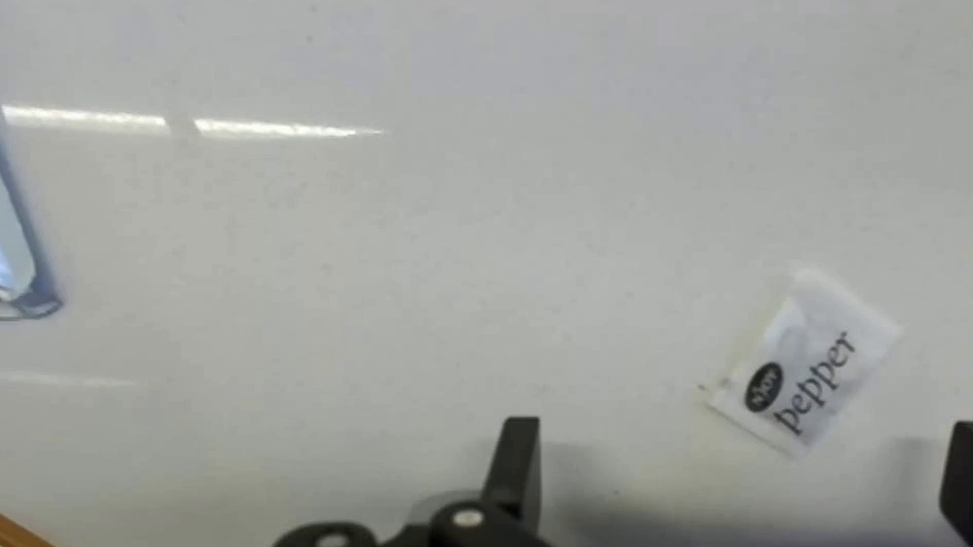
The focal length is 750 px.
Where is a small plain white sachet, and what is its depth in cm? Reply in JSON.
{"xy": [800, 375], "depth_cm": 17.4}
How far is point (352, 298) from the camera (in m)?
0.174
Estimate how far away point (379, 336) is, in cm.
17.6
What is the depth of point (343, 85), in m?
0.159
